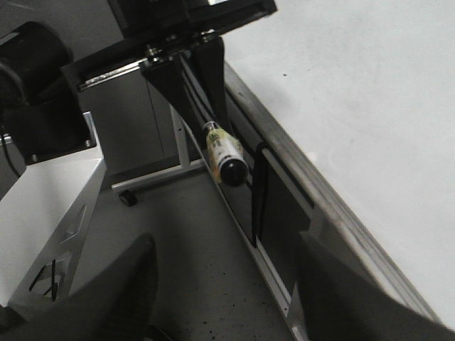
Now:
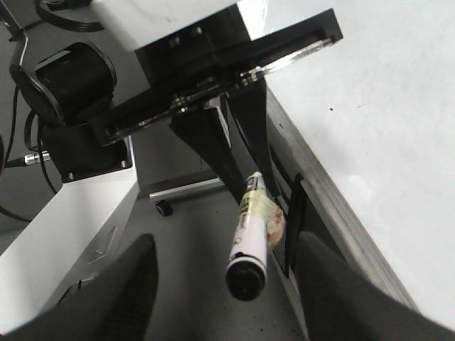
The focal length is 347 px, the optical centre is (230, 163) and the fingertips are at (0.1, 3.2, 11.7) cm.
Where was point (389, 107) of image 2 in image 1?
[334, 68]
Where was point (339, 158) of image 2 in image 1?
[295, 117]
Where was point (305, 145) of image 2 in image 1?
[264, 109]
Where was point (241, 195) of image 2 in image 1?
[205, 136]
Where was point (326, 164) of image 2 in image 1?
[284, 124]
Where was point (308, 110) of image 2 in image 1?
[265, 78]
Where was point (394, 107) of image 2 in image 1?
[339, 67]
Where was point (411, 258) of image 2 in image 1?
[361, 193]
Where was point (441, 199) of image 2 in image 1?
[382, 141]
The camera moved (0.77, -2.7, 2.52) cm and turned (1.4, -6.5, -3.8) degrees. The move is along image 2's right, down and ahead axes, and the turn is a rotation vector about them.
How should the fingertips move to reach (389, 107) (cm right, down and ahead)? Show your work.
Same point in image 1: (334, 68)
Lens distortion: small
With the camera's turn undone = (334, 68) rotated by (-1.4, 6.5, 3.8) degrees = (384, 82)
Parallax in y = 82 - 107 = -25 px
Pixels from centre = 82 - 163 = -81 px
Depth = (focal length * move down - pixels from centre * move ahead) / parallax = (347 * (-2.7) - (-81) * 2.52) / (-25) = (-936.9 - (-204.12)) / (-25) = -732.78 / (-25) = 29.3 cm
Right of the camera ~ 13.3 cm
Down from the camera ~ -4.6 cm
From the fingertips = (right, down, depth) - fingertips = (13.3, -4.6, 29.3) - (0.1, 3.2, 11.7) = (13.2, -7.8, 17.6) cm
Between the fingers? no
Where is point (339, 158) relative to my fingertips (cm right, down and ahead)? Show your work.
Same point in image 1: (295, 117)
Lens distortion: small
With the camera's turn undone = (295, 117) rotated by (-1.4, 6.5, 3.8) degrees = (339, 130)
Parallax in y = 130 - 158 = -28 px
Pixels from centre = 130 - 163 = -33 px
Depth = (focal length * move down - pixels from centre * move ahead) / parallax = (347 * (-2.7) - (-33) * 2.52) / (-28) = (-936.9 - (-83.16)) / (-28) = -853.74 / (-28) = 30.5 cm
Right of the camera = (x - centre x) * depth / focal length = (339 - 230) * 30.5 / 347 = 9.6 cm
Down from the camera = (y - centre y) * depth / focal length = (158 - 163) * 30.5 / 347 = -0.4 cm
From the fingertips = (right, down, depth) - fingertips = (9.6, -0.4, 30.5) - (0.1, 3.2, 11.7) = (9.5, -3.6, 18.8) cm
Between the fingers? no
